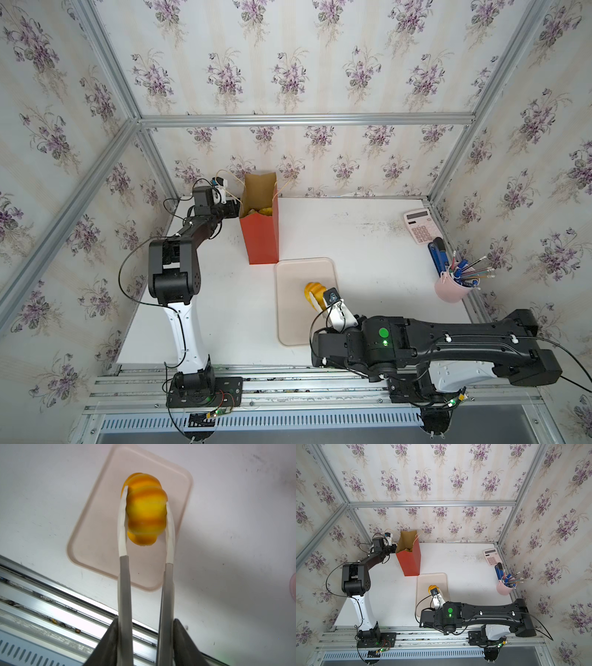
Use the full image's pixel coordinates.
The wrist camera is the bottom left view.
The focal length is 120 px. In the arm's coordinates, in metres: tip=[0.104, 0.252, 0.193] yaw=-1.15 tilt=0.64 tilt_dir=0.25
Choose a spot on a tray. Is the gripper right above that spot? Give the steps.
Tray: pixel (96, 530)
Going straight down, the gripper lands at: (133, 593)
Offset right in the image ≈ -0.088 m
Offset up in the image ≈ 0.129 m
Image right, in the arm's axes = (cos(yaw), sin(yaw)) = (cos(-1.15), sin(-1.15)) = (0.408, -0.913)
Image up, in the arm's axes = (-sin(yaw), cos(yaw)) = (0.913, 0.408)
Move = offset right · image right + offset up · image up = -0.088 · (0.408, -0.913) + 0.129 · (0.913, 0.408) = (0.082, 0.133) m
New position = tip + move = (0.104, 0.252) + (0.082, 0.133) = (0.186, 0.385) m
Length of the move = √(0.082² + 0.133²) = 0.156 m
Lined up (within 0.02 m)? 0.156 ≥ 0.02, so no
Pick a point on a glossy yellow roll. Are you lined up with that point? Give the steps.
Glossy yellow roll: pixel (145, 507)
Going straight down, the gripper lands at: (133, 593)
Offset right in the image ≈ 0.002 m
Offset up in the image ≈ 0.101 m
Image right, in the arm's axes = (cos(yaw), sin(yaw)) = (cos(-1.15), sin(-1.15)) = (0.408, -0.913)
Image up, in the arm's axes = (-sin(yaw), cos(yaw)) = (0.913, 0.408)
Move = offset right · image right + offset up · image up = 0.002 · (0.408, -0.913) + 0.101 · (0.913, 0.408) = (0.093, 0.039) m
New position = tip + move = (0.104, 0.252) + (0.093, 0.039) = (0.197, 0.291) m
Length of the move = √(0.093² + 0.039²) = 0.101 m
Lined up (within 0.02 m)? 0.101 ≥ 0.02, so no
